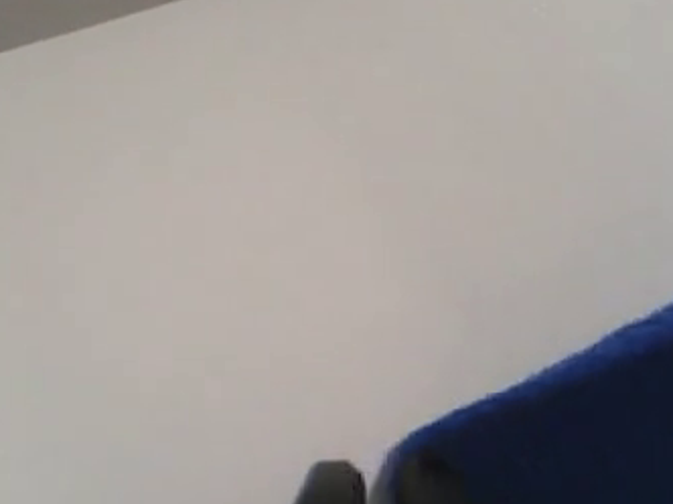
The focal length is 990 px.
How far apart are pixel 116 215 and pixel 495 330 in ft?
0.355

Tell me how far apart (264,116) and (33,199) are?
0.225 feet

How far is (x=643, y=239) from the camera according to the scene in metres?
0.238

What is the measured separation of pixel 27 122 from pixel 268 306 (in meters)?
0.113

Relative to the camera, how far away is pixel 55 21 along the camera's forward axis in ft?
1.124

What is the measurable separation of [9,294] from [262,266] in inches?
2.52

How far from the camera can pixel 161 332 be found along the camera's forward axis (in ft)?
0.778

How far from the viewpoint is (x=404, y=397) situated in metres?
0.215

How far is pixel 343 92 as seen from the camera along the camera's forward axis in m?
0.295

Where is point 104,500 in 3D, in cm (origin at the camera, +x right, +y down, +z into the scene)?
(-4.8, 5.1, 20.6)

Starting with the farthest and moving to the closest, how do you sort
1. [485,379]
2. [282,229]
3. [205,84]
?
[205,84] → [282,229] → [485,379]

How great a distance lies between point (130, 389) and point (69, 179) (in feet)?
0.267

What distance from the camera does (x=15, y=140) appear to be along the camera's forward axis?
298mm

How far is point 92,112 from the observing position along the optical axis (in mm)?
304

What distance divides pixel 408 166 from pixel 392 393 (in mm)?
75

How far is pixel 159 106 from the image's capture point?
301 millimetres

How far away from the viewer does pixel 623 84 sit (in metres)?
0.280

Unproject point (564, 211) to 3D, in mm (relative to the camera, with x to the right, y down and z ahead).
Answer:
(57, -10, 248)

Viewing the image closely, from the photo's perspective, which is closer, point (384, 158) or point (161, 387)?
point (161, 387)

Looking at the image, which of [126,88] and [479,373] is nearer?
[479,373]

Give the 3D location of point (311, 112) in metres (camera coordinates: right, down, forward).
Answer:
(-0.007, -0.041, 0.290)

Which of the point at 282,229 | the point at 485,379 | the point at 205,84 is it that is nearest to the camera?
the point at 485,379
